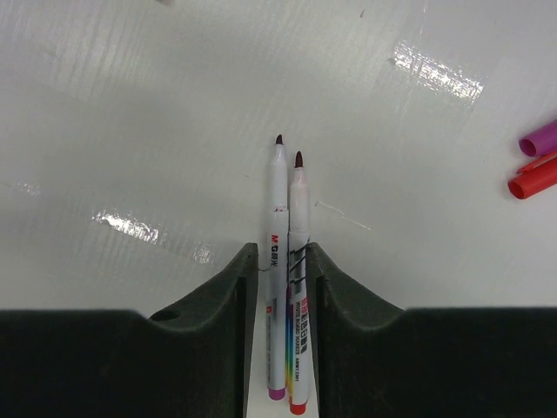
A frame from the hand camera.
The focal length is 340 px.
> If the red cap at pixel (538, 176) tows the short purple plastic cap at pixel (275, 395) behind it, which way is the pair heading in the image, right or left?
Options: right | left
right
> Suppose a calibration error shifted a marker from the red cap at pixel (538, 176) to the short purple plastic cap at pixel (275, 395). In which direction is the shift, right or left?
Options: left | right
left
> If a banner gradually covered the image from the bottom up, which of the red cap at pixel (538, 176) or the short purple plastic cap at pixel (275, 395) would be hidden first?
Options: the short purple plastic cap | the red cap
the short purple plastic cap
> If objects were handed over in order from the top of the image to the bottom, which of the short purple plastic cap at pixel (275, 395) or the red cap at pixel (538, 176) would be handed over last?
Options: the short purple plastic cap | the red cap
the short purple plastic cap
